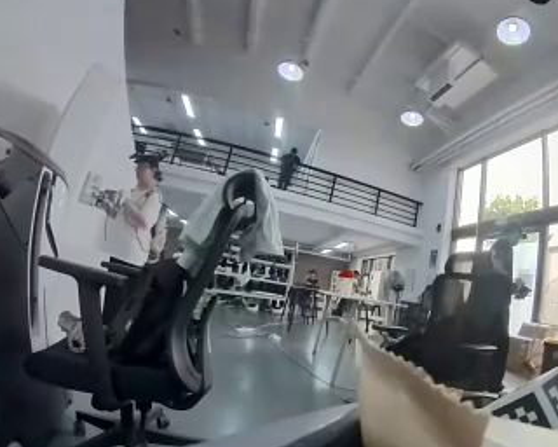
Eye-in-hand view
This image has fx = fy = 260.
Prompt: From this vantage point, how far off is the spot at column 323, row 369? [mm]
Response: 2259 mm

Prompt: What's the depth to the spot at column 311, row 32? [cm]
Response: 518.5 cm

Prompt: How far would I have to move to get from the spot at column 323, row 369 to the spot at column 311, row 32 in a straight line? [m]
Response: 6.163 m

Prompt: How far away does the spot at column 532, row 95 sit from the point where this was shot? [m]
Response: 2.863 m

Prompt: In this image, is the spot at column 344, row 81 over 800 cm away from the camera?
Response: No

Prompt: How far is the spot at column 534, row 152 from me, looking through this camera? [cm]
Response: 332.3 cm

